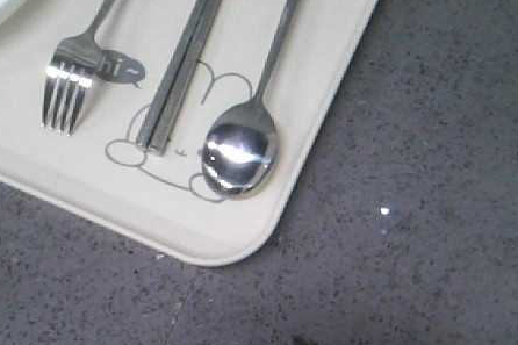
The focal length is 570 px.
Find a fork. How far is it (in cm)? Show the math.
Pixel: (78, 58)
Opposite edges: (60, 41), (102, 60)
Size in the image = √((102 - 60)² + (60 - 41)²) = 46 px
Physical size ≈ 2.3 cm
Distance from the camera = focal length × physical size / size in the image = 570 × 2.3 / 46 = 28.5 cm
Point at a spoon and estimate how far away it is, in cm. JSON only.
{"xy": [240, 145], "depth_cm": 28.5}
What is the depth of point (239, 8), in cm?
31.5
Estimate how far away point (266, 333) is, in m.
0.267
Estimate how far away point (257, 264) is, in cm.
27.7
